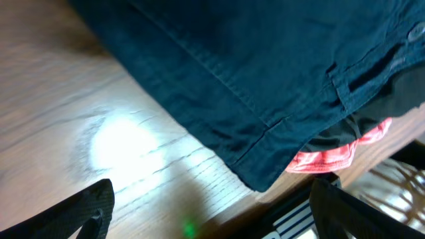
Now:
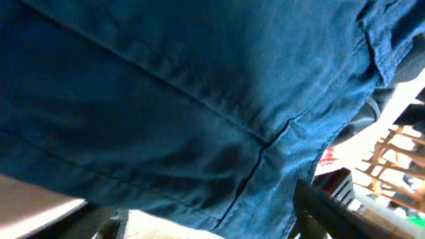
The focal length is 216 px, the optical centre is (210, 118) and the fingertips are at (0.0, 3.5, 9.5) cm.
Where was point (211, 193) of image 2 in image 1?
[236, 144]
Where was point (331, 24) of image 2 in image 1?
[308, 73]
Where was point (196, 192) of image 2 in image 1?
[229, 141]
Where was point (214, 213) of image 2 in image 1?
[235, 155]
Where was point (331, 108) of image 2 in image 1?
[308, 117]
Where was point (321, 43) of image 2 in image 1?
[302, 82]
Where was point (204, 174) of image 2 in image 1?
[234, 134]
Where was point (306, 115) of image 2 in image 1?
[292, 117]
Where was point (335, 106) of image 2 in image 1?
[312, 117]
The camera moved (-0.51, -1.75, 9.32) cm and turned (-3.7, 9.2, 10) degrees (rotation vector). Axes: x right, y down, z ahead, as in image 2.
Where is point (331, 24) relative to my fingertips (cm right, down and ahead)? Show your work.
In image 1: (308, 73)
Lens distortion: small
Without the rotation = (308, 73) rotated by (3.7, -9.2, -10) degrees = (260, 48)
Shift in x = 260 - 331 = -71 px
Pixels from centre = 260 - 210 = 50 px
Depth = (focal length * move right - pixels from centre * move ahead) / shift = (216 * (-0.51) - 50 * 9.32) / (-71) = (-110.16 - 466) / (-71) = -576.16 / (-71) = 8.1 cm
Right of the camera = (x - centre x) * depth / focal length = (331 - 210) * 8.1 / 216 = 4.5 cm
Down from the camera = (y - centre y) * depth / focal length = (24 - 118) * 8.1 / 216 = -3.5 cm
From the fingertips = (right, down, depth) - fingertips = (4.5, -3.5, 8.1) - (0.0, 3.5, 9.5) = (4.5, -7.0, -1.4) cm
If I closed now, would that point be between the fingertips? no
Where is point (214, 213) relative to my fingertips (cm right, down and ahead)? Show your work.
In image 1: (235, 155)
Lens distortion: small
Without the rotation = (235, 155) rotated by (3.7, -9.2, -10) degrees = (205, 139)
Shift in y = 139 - 213 = -74 px
Pixels from centre = 139 - 118 = 21 px
Depth = (focal length * move down - pixels from centre * move ahead) / shift = (216 * (-1.75) - 21 * 9.32) / (-74) = (-378 - 195.72) / (-74) = -573.72 / (-74) = 7.8 cm
Right of the camera = (x - centre x) * depth / focal length = (214 - 210) * 7.8 / 216 = 0.1 cm
Down from the camera = (y - centre y) * depth / focal length = (213 - 118) * 7.8 / 216 = 3.4 cm
From the fingertips = (right, down, depth) - fingertips = (0.1, 3.4, 7.8) - (0.0, 3.5, 9.5) = (0.1, -0.1, -1.7) cm
If I closed now, would that point be between the fingertips? yes
